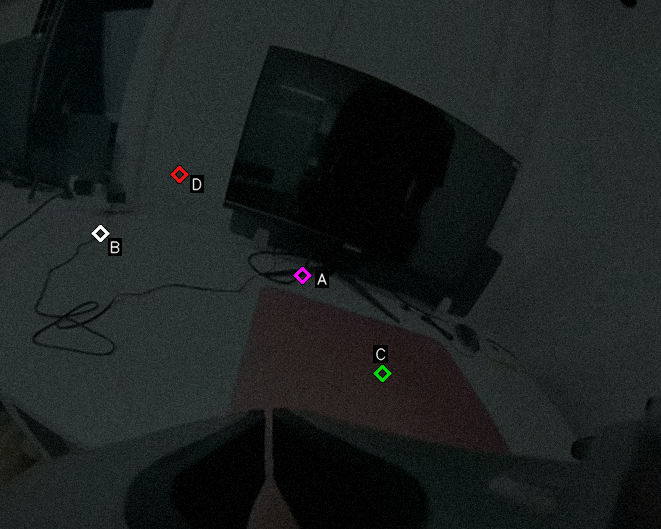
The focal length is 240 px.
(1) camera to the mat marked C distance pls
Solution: 36.7 centimetres
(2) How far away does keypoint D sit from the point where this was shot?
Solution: 65.0 centimetres
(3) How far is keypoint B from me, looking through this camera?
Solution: 38.1 centimetres
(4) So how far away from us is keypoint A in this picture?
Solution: 55.3 centimetres
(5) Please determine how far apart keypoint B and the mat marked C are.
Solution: 62.7 centimetres
